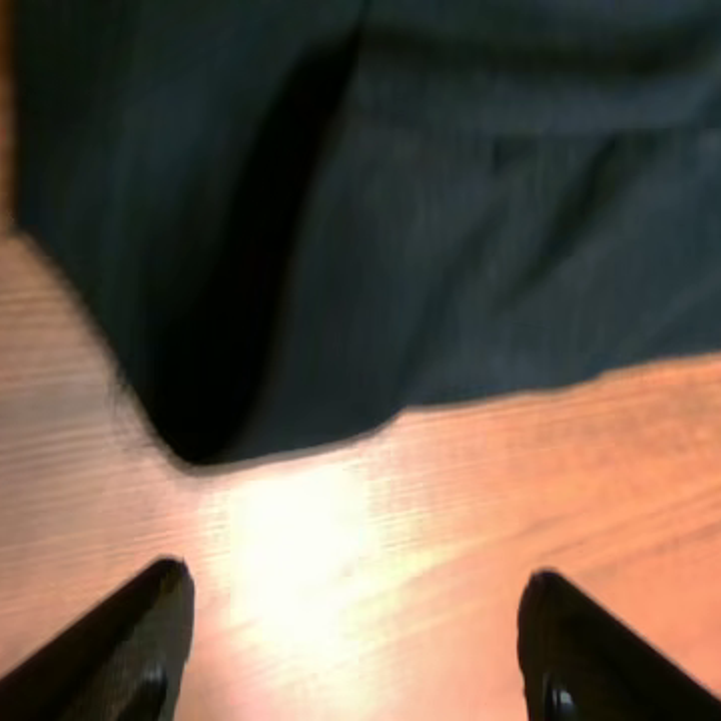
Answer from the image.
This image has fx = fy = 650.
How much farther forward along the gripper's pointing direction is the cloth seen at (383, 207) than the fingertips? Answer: 3.5 in
